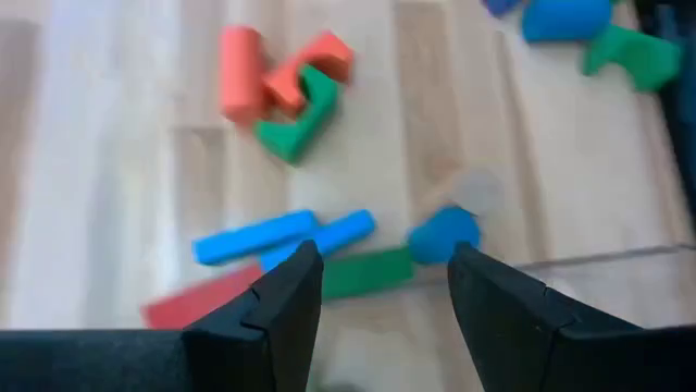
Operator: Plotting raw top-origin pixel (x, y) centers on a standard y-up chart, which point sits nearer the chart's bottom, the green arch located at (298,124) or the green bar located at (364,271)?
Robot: the green arch
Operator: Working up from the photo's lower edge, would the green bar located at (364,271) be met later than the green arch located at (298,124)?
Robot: no
